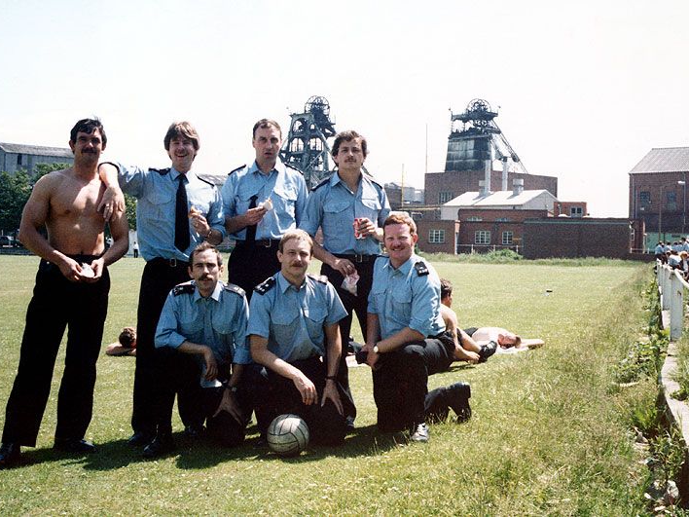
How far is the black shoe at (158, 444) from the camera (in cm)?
505.5
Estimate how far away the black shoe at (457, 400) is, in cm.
559.4
